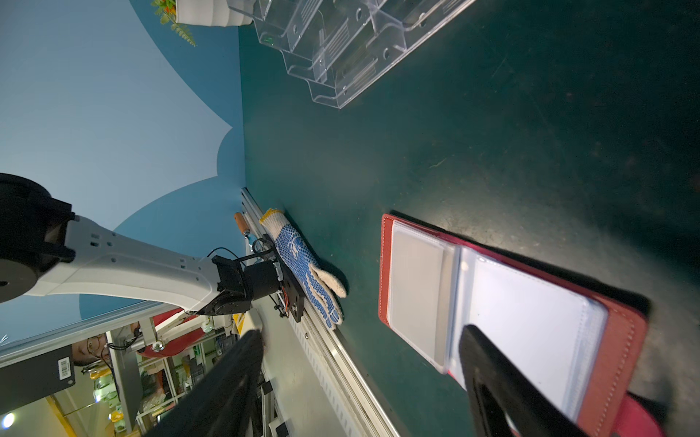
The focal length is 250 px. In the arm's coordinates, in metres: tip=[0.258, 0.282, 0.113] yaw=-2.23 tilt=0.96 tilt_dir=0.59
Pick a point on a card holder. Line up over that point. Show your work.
Card holder: at (511, 302)
Where the gripper would land: (485, 278)
Error right in the picture ≈ 0.015 m
Error up in the picture ≈ -0.008 m
Picture right, in the arm's axes = (cos(yaw), sin(yaw)) = (cos(-2.23), sin(-2.23)) = (-0.612, -0.790)
Picture up, in the arm's axes = (-sin(yaw), cos(yaw)) = (0.790, -0.612)
Move = error right × picture right + error up × picture up = 0.015 × (-0.612, -0.790) + (-0.008) × (0.790, -0.612) = (-0.015, -0.007) m
New position = tip + move = (0.258, 0.282) + (-0.015, -0.007) = (0.243, 0.275) m
Distance to move = √((-0.015)² + (-0.007)²) = 0.017 m
Lined up to begin with (within 0.02 m)? 0.017 < 0.02, so yes
